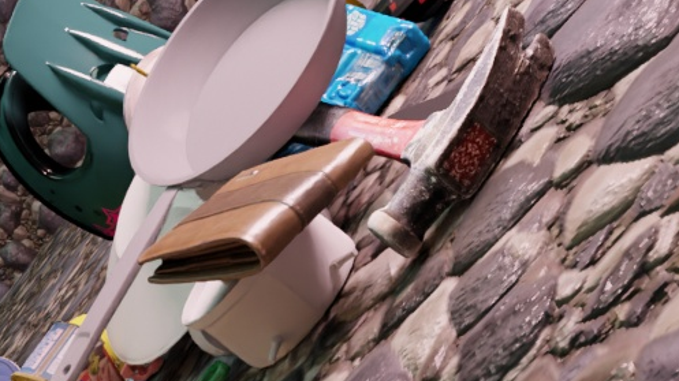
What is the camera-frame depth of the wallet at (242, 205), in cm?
69.1
